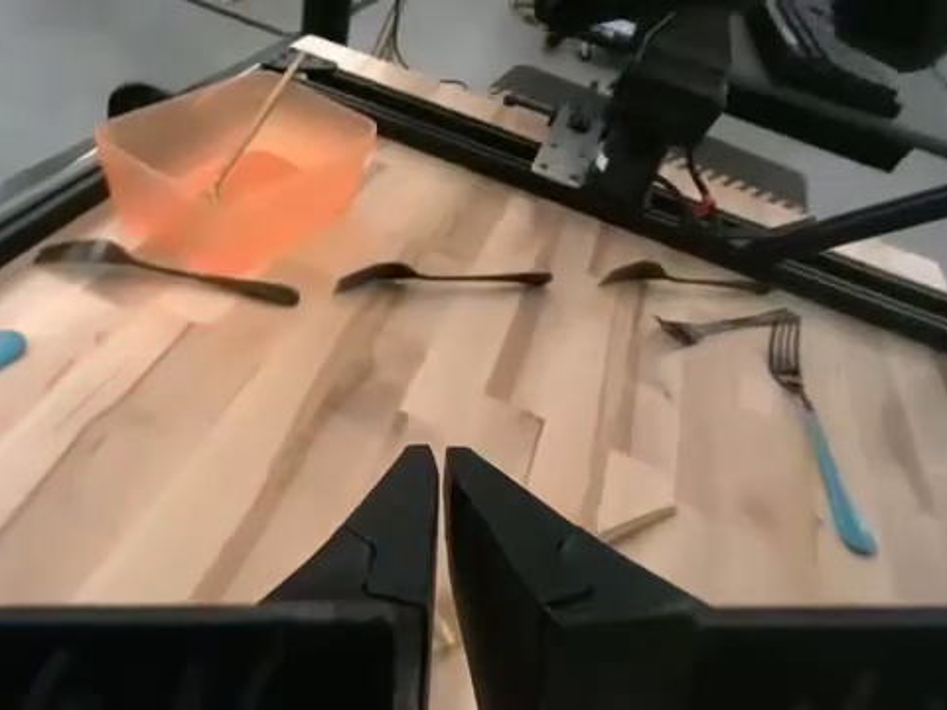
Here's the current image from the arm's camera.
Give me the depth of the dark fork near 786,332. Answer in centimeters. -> 53.2 cm.
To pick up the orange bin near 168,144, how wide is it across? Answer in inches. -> 8.1 in.
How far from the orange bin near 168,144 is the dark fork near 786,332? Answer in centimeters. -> 52.1 cm.
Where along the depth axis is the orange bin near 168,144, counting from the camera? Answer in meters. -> 0.478 m.
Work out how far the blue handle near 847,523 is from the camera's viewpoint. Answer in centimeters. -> 39.8 cm.
